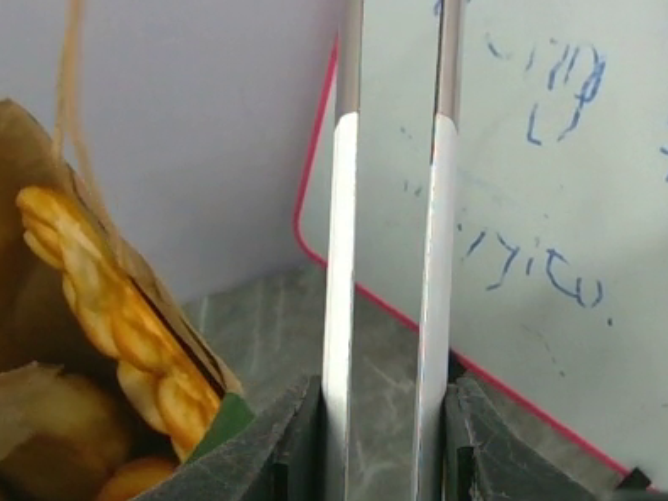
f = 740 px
Does the camera see point <208, 207> from a shorter distance than point <563, 66>?
no
For this image, determine the depth of point <171, 61>. Report lengths in inches.
about 18.8in
How far is point <186, 193> away from point <369, 307> (inches)?
about 6.4in
Range to point <369, 307> (inches)?
about 23.0in
what is distance between point <54, 236> and point <563, 66>
Report lengths in inches.
about 10.7in
What is the depth value of point <54, 236> (inches)?
about 13.8in
Tell me the distance from the viewpoint to point <607, 143>. Report lengths in inches.
about 15.4in
From the camera, how far is point <186, 193> (inches)?
about 21.6in
